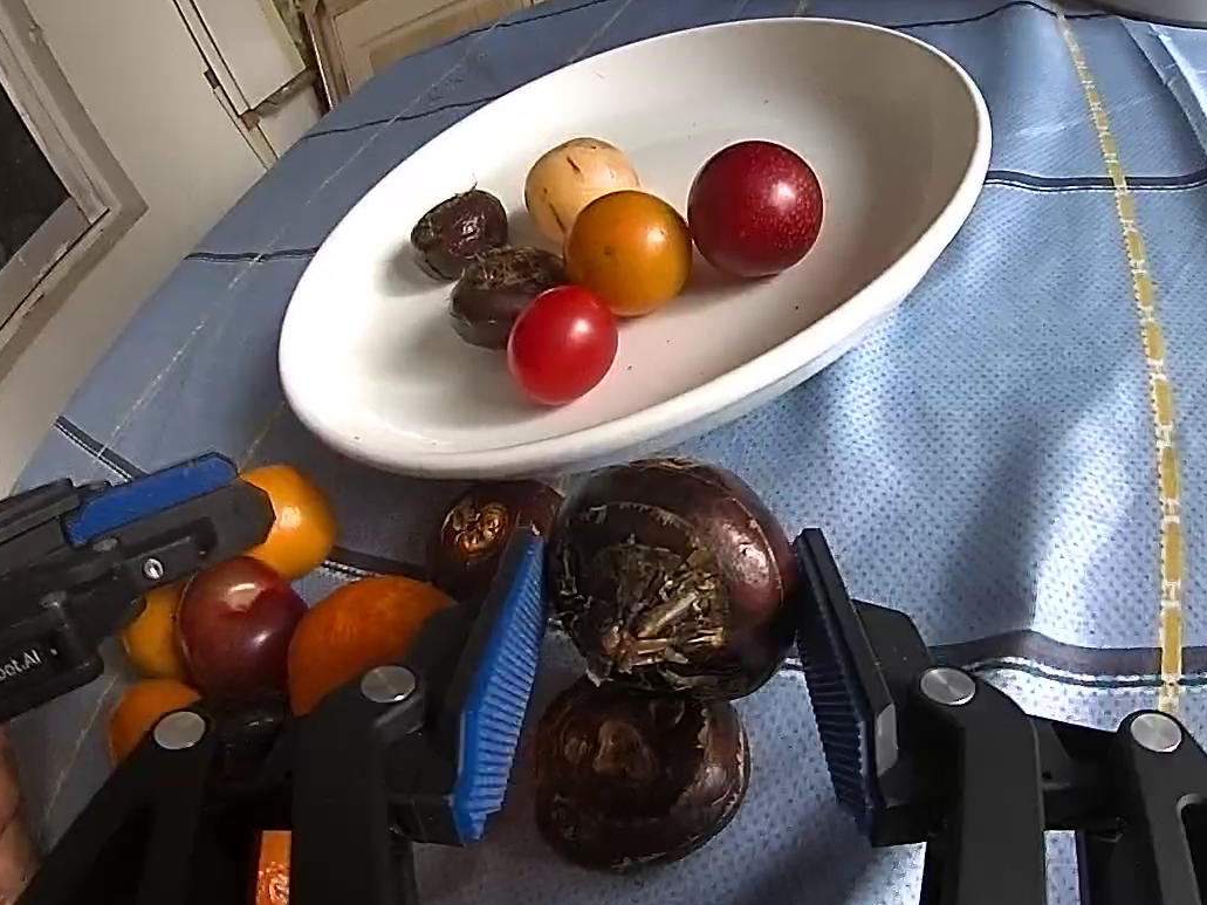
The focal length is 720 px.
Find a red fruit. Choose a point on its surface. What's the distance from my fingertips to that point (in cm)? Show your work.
Where the fingertips would meet: at (677, 565), depth ≈ 12.9 cm
Red fruit: at (754, 211), depth ≈ 19.0 cm
Ahead = object depth - fingertip depth = 19.0 - 12.9 = 6.1 cm
Right of the fingertips ≈ 2.1 cm
Down from the fingertips ≈ -7.8 cm
Straight-line distance = √(ahead² + right² + down²) = √(6.1² + 2.1² + (-7.8)²) = 10.1 cm
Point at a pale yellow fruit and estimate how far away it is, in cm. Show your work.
Location: (584, 169)
Opposite edges: (530, 216), (618, 149)
Span in pixels = √((618 - 530)² + (216 - 149)²) = 111 px
Actual span ≈ 3.9 cm
Depth = focal length × actual span / span in pixels = 720 × 3.9 / 111 = 25.3 cm
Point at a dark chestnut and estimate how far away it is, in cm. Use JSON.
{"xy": [643, 776], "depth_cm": 10.7}
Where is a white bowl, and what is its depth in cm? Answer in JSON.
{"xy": [871, 105], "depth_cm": 25.6}
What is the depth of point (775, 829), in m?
0.113
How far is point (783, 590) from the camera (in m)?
0.108
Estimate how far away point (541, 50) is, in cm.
50.5
